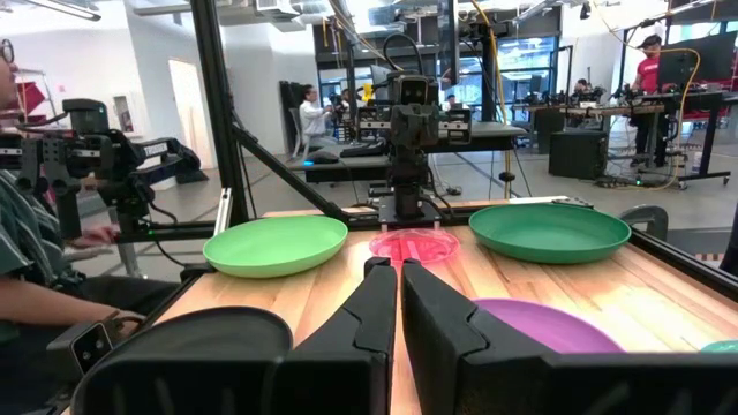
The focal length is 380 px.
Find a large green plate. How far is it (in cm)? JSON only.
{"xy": [547, 232], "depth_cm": 67.6}
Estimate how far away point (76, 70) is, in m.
4.545
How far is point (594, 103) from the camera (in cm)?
467.8
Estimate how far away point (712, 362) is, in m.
0.036
